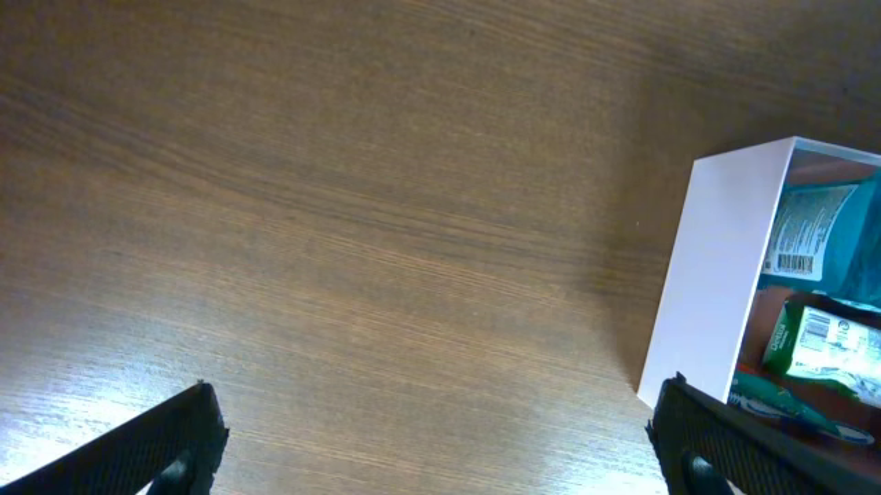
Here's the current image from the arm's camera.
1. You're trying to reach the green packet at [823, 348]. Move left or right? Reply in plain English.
Confirmed: right.
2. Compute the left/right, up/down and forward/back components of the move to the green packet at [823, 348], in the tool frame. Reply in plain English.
Shift 10.9 inches to the right, 5.3 inches down and 7.3 inches forward.
